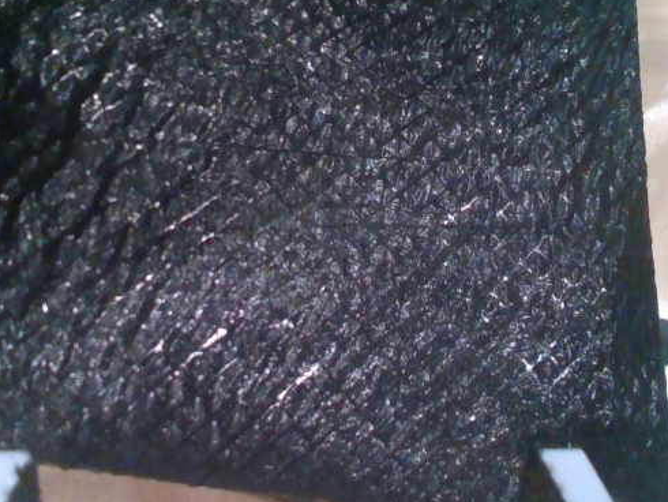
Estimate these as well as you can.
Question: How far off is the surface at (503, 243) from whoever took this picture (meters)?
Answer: Depth: 0.285 meters.

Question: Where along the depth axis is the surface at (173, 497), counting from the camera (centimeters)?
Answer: The camera is 31.2 centimeters from the surface at (173, 497).

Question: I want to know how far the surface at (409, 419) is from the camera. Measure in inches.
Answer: Roughly 10.0 inches.

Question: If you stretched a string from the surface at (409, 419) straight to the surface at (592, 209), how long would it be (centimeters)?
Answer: roughly 10.9 centimeters

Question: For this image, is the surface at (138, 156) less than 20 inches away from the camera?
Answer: yes

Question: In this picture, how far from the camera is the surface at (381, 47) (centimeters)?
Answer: I'd estimate 30.4 centimeters.

